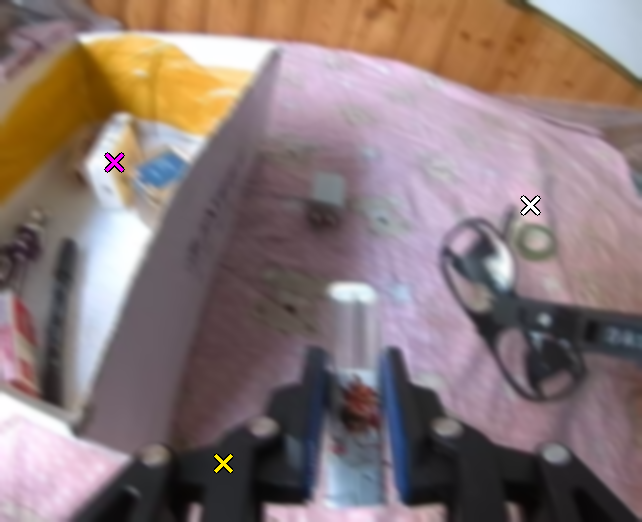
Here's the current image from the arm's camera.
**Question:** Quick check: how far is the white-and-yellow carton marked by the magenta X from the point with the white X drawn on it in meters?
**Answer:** 0.456 m

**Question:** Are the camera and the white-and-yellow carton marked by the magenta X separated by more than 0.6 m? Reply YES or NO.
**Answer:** NO

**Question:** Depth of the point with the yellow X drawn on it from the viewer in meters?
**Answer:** 0.067 m

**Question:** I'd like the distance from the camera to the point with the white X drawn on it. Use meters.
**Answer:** 0.396 m

